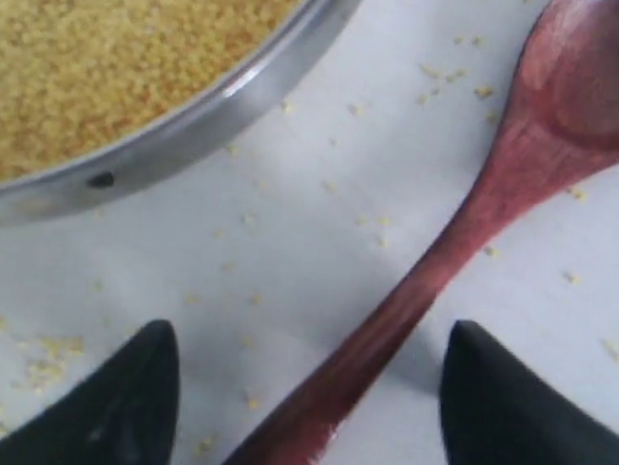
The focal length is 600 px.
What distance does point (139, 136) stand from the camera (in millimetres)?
73

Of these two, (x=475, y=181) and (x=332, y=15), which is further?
(x=475, y=181)

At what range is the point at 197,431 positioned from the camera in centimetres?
13.3

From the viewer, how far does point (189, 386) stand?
0.13 meters

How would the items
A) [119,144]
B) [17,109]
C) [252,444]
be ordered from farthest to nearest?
[252,444]
[17,109]
[119,144]

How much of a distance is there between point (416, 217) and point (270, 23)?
0.189 ft

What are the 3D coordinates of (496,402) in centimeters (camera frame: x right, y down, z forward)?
(2.8, 2.5, 9.2)

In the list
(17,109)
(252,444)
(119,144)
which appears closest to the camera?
(119,144)

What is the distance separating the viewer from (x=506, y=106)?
136mm

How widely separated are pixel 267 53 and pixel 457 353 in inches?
2.55

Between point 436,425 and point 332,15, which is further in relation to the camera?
point 436,425

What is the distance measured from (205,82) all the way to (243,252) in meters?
0.05

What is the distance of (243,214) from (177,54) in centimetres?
4.8

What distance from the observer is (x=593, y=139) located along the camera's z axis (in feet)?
0.42

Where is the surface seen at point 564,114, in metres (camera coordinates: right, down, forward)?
(0.055, -0.026, 0.129)

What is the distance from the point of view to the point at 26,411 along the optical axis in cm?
13.5

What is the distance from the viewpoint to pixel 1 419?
0.444 feet

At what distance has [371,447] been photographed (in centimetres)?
13.0

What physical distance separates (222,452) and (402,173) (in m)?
0.07

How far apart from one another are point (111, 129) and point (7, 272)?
0.06 meters

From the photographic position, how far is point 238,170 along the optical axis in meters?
0.14

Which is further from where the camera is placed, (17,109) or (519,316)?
(519,316)

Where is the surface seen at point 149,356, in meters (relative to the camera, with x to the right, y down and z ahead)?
(-0.026, 0.020, 0.099)
